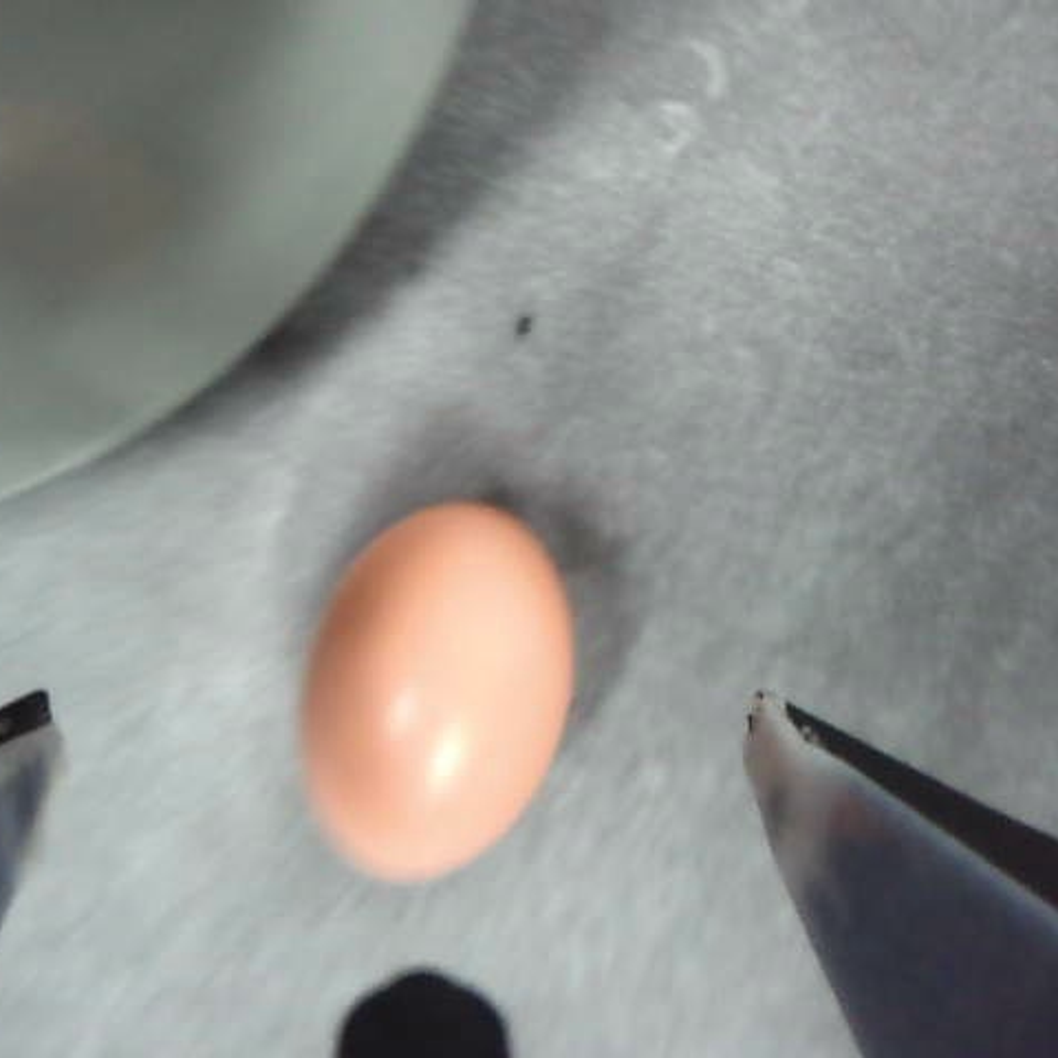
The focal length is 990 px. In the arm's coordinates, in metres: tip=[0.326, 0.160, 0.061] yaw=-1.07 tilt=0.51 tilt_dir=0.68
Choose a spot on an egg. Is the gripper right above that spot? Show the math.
Egg: at (437, 695)
Where the gripper would land: (418, 710)
Offset right in the picture ≈ 0.003 m
Offset up in the picture ≈ 0.002 m
Picture right, in the arm's axes = (cos(yaw), sin(yaw)) = (cos(-1.07), sin(-1.07)) = (0.480, -0.877)
Picture up, in the arm's axes = (-sin(yaw), cos(yaw)) = (0.877, 0.480)
Move = offset right × picture right + offset up × picture up = 0.003 × (0.480, -0.877) + 0.002 × (0.877, 0.480) = (0.003, -0.002) m
Target = tip + move = (0.326, 0.160) + (0.003, -0.002) = (0.329, 0.158) m
Length of the move = √(0.003² + (-0.002)²) = 0.004 m
Lined up (within 0.02 m)? 0.004 < 0.02, so yes
